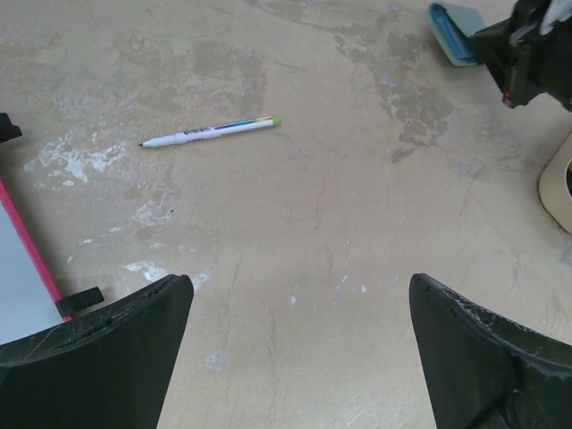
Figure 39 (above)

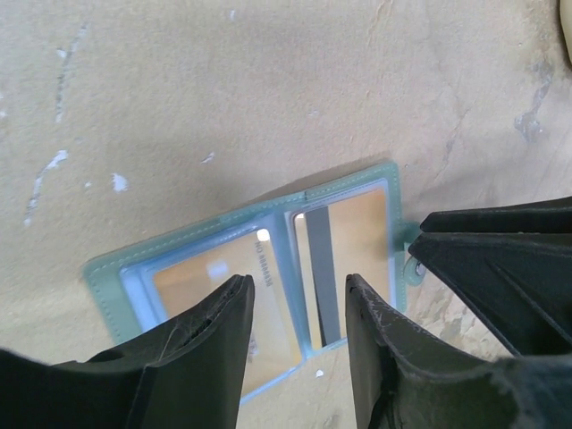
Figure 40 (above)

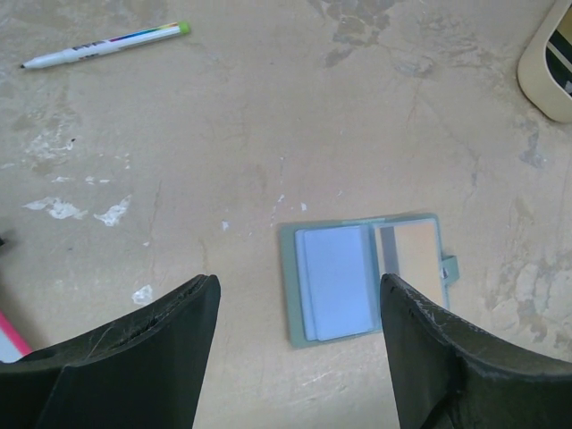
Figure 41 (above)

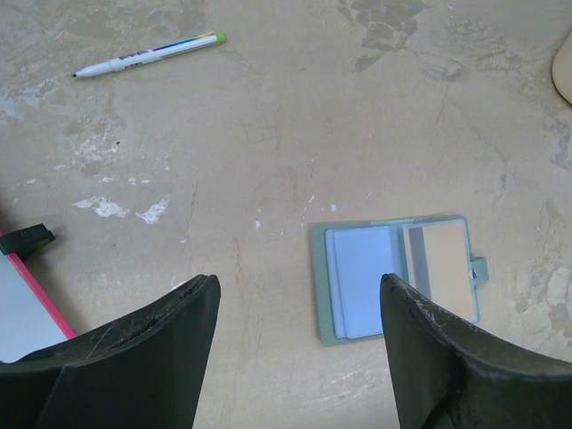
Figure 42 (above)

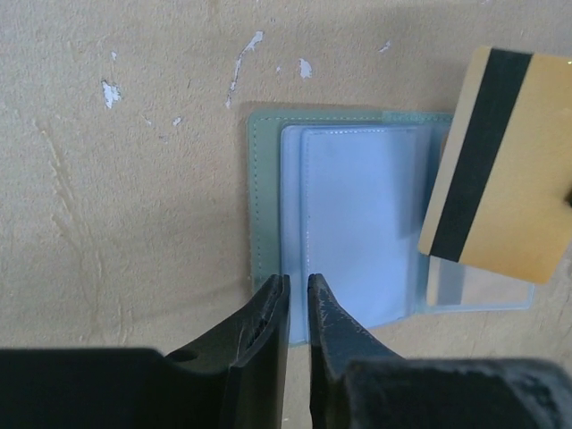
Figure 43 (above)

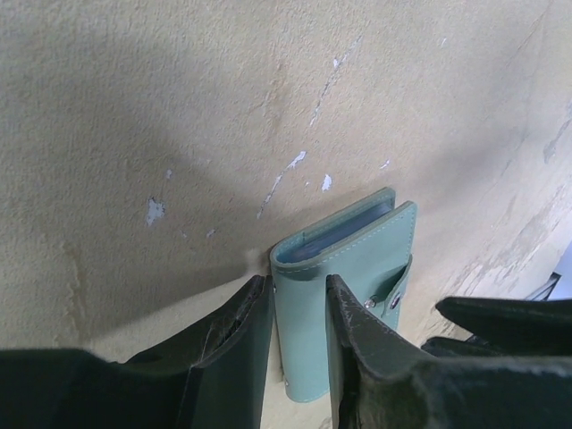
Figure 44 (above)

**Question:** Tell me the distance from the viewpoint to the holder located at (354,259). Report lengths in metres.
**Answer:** approx. 0.161 m

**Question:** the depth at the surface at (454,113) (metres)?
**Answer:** approx. 0.195 m

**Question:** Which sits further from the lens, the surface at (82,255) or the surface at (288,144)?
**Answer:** the surface at (288,144)

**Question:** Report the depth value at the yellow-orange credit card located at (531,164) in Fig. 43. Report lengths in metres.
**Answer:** approx. 0.131 m

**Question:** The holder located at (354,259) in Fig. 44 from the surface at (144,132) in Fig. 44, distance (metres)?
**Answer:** approx. 0.095 m

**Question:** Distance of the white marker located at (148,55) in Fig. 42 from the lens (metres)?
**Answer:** approx. 0.344 m

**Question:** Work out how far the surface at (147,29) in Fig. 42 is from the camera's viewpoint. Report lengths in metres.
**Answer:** approx. 0.354 m

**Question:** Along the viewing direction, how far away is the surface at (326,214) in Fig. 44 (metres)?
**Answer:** approx. 0.169 m

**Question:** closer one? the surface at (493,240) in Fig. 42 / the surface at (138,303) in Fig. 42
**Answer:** the surface at (138,303) in Fig. 42

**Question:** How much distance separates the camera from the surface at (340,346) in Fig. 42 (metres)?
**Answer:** approx. 0.337 m

